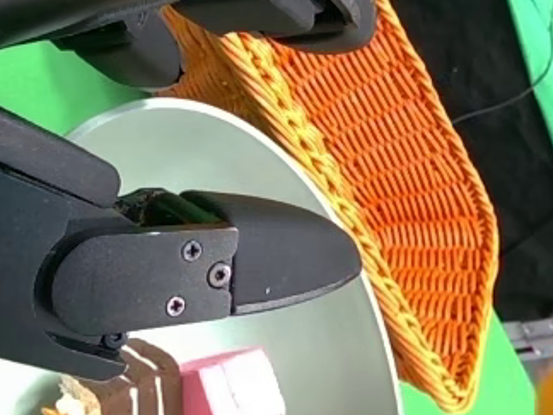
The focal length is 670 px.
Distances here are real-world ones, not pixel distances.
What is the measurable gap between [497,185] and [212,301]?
3.027 ft

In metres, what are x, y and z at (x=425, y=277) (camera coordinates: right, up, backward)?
(0.102, -0.047, -0.471)

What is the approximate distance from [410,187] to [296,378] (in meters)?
0.22

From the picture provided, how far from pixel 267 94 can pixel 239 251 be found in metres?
0.19

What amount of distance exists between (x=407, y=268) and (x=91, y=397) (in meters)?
0.30

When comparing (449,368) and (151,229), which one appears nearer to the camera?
(151,229)

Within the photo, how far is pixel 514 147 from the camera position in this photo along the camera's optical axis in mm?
937

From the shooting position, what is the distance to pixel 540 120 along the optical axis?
0.91 meters

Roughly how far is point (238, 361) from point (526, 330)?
36.09 inches

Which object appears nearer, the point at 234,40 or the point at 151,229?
the point at 151,229

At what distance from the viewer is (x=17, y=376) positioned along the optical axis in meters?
0.24

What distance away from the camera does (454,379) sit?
0.38m

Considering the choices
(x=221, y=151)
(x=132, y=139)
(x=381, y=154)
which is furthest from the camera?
(x=381, y=154)

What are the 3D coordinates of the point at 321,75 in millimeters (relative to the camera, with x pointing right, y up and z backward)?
(31, 92, -465)

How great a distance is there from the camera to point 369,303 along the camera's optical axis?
30.5 cm

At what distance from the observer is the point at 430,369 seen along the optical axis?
352mm

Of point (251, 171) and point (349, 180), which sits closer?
point (251, 171)

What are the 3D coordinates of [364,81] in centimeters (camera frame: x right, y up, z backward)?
(6.1, 8.8, -46.4)

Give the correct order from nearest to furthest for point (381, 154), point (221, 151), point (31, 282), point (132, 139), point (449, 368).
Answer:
1. point (31, 282)
2. point (132, 139)
3. point (221, 151)
4. point (449, 368)
5. point (381, 154)

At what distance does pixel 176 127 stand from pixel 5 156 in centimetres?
12.9

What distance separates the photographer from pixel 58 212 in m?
0.09

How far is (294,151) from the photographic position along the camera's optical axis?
30.6cm

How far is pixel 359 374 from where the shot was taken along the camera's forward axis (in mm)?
306
